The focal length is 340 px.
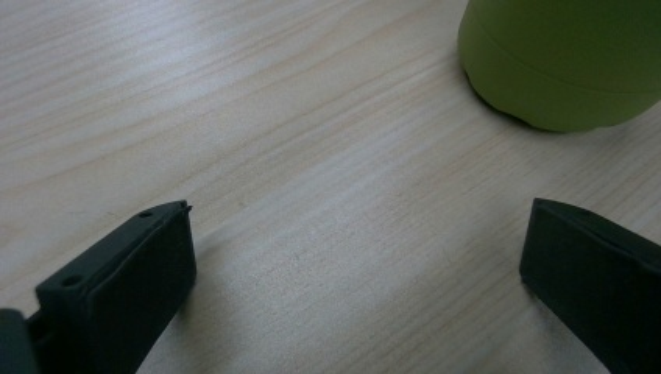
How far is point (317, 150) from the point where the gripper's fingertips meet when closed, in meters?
0.025

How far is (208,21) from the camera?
0.478 ft

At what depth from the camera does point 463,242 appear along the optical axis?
0.330 feet

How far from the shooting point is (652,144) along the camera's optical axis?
11.8 cm

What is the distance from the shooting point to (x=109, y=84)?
0.128 metres

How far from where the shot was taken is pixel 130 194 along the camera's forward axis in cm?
10.7

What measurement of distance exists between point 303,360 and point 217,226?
0.045m

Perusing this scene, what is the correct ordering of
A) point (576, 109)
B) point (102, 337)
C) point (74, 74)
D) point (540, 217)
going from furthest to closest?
1. point (74, 74)
2. point (576, 109)
3. point (540, 217)
4. point (102, 337)

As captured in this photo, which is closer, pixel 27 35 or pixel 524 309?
pixel 524 309

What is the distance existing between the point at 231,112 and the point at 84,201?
0.179 feet

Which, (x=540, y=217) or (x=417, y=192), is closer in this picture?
(x=540, y=217)

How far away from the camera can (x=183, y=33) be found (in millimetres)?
142

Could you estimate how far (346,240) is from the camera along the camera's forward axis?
0.330 feet

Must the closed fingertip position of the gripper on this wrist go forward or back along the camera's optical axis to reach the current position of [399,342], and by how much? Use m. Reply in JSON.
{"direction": "back", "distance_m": 0.026}

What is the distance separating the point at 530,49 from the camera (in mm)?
96

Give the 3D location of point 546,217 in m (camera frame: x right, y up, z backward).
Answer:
(0.049, -0.007, -0.076)

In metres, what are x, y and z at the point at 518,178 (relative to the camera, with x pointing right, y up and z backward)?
(0.062, 0.003, -0.111)

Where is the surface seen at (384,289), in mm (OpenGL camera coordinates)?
(15, -28, -94)

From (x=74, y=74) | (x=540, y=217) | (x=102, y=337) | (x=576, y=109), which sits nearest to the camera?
(x=102, y=337)

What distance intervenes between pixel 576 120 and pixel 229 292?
0.118 metres

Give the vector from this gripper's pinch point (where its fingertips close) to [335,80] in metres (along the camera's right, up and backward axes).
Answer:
(-0.008, 0.049, -0.017)

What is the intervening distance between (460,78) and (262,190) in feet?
0.287

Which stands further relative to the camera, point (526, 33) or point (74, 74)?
point (74, 74)

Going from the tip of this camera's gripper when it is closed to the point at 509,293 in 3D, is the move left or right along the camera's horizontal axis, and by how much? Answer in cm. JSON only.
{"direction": "right", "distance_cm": 4.0}

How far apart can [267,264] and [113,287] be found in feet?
0.149

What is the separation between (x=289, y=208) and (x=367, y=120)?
0.141 feet

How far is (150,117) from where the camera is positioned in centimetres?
12.1
